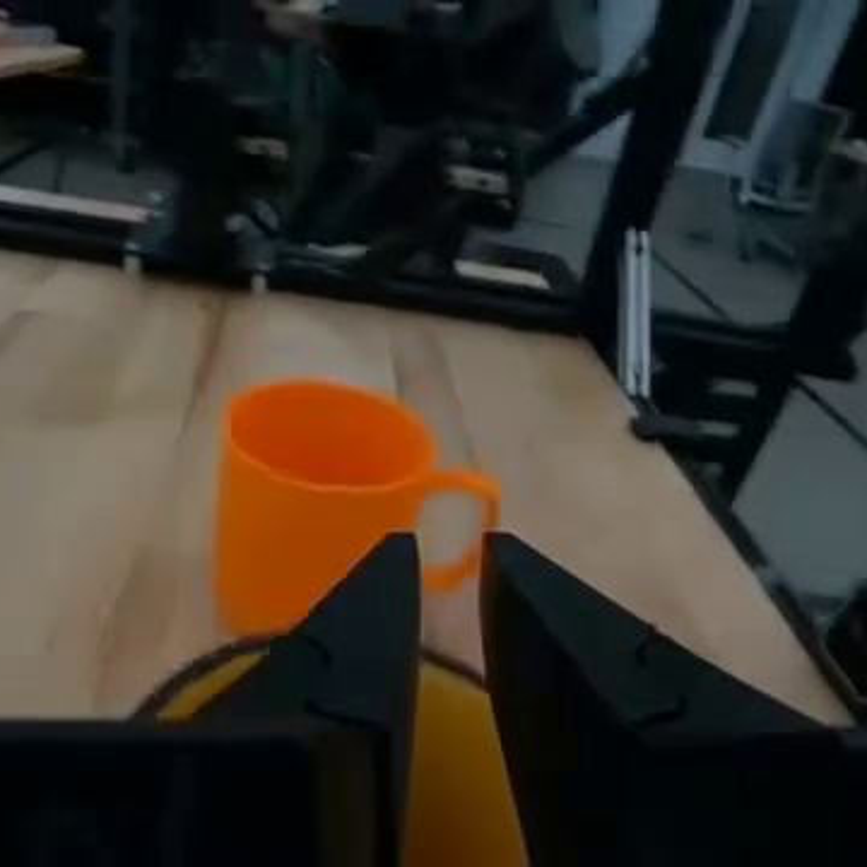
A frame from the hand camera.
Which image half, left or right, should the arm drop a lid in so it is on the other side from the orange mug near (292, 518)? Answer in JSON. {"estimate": "right"}
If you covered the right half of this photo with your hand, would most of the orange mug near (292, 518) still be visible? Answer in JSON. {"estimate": "yes"}
